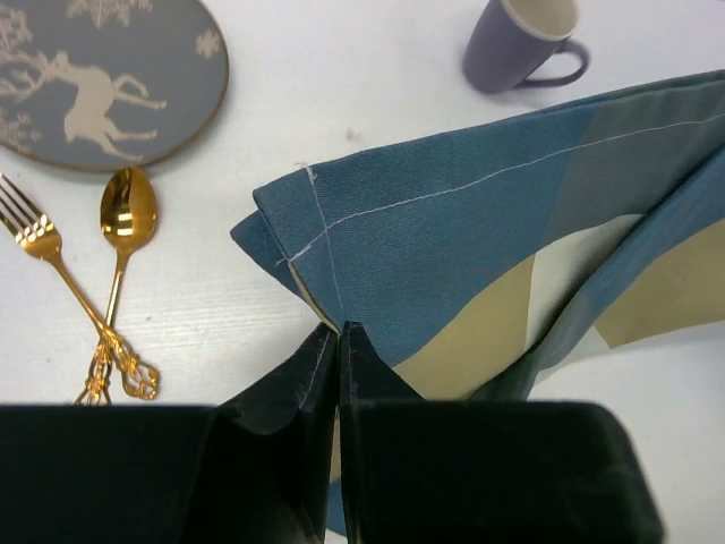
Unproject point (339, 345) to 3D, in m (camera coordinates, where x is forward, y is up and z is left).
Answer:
(0.119, -0.018, 0.005)

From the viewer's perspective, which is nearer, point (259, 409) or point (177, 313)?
point (259, 409)

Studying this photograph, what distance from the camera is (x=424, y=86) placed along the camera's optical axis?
0.473 metres

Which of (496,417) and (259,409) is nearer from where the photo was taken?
(496,417)

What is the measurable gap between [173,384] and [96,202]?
0.163 m

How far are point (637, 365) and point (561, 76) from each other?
1.130 ft

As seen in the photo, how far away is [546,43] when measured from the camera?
0.400m

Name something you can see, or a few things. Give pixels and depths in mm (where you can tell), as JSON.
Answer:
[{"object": "gold fork", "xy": [45, 243], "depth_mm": 341}, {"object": "cloth", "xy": [453, 238]}]

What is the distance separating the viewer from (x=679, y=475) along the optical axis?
43.7 centimetres

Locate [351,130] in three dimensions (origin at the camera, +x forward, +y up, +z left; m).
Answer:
(0.437, 0.146, 0.006)

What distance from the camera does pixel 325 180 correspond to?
137 mm

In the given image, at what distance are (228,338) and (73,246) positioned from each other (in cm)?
14.2

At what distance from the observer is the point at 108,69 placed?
38.3 cm

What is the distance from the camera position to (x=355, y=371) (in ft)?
0.318

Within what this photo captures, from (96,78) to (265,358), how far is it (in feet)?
0.927

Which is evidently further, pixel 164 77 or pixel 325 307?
pixel 164 77

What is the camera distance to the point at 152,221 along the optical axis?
0.359 metres

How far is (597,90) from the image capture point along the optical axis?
1.762 ft
